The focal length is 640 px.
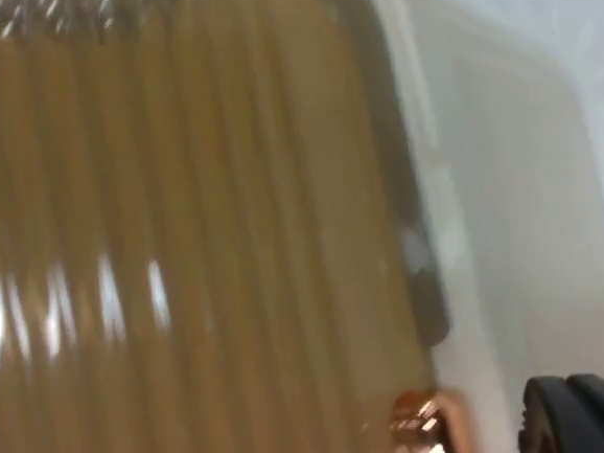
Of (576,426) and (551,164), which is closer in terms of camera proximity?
(576,426)

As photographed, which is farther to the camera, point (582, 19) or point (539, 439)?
point (582, 19)

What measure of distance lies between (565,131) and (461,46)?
0.189 feet

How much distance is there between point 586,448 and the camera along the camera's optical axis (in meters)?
0.090

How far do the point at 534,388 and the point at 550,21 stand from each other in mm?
185

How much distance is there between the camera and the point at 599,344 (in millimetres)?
230

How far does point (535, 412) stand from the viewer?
111 millimetres

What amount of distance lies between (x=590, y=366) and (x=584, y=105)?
0.097m

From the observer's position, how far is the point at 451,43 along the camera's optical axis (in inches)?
10.81

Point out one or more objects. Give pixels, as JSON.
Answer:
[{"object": "small shiny knob", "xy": [431, 437]}]

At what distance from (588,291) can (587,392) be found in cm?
14.3

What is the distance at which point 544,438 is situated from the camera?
0.104m

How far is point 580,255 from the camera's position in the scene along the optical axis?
241 millimetres

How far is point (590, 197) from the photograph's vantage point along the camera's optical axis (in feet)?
0.791

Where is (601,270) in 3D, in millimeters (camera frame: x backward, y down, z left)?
(-239, 16, -112)

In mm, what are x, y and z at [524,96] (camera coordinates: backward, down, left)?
(-253, -51, -87)

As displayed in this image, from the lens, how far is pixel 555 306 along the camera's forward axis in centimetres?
21.9

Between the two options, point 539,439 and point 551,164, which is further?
point 551,164
